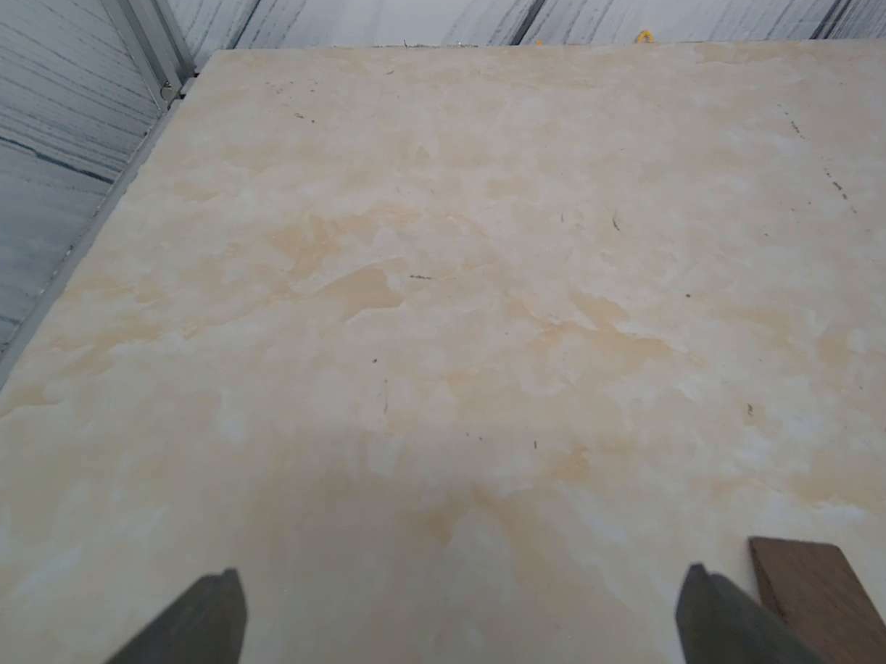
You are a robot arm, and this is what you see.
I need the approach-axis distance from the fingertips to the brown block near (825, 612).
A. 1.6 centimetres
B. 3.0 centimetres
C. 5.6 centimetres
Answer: B
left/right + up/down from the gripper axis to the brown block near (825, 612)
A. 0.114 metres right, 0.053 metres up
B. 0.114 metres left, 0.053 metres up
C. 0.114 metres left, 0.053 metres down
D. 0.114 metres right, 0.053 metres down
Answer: D
